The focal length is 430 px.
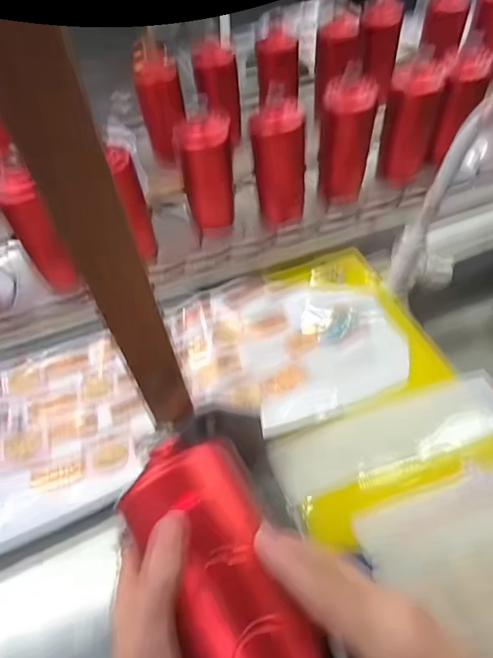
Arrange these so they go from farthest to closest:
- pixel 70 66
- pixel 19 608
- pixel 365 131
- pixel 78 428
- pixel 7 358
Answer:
pixel 365 131, pixel 7 358, pixel 78 428, pixel 19 608, pixel 70 66

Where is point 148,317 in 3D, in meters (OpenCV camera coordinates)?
(-0.069, -0.008, 0.305)

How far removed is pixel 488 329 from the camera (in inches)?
28.44

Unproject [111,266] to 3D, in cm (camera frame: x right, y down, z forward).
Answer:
(-8.3, -3.8, 26.5)

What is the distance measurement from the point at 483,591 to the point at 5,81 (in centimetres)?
51.2

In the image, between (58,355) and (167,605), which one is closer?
(167,605)

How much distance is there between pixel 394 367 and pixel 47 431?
17.36 inches

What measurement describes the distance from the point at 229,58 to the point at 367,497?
0.806 metres

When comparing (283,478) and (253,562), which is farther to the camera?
(283,478)

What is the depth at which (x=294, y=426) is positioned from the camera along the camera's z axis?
1.676ft

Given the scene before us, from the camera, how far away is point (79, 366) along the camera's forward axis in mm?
594

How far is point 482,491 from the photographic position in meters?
0.438

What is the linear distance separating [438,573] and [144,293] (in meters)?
0.376

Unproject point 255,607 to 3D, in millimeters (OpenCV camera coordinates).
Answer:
(5, 152, 236)

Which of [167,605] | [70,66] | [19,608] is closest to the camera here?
[70,66]

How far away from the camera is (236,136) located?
91.2 centimetres

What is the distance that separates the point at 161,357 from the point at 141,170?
54.5cm

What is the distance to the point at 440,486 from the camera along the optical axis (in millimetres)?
450

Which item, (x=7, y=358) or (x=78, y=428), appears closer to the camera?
(x=78, y=428)

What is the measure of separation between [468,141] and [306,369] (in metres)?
0.322

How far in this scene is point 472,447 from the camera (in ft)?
1.516

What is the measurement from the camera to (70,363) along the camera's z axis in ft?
1.971

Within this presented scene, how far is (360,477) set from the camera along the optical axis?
46.9 centimetres
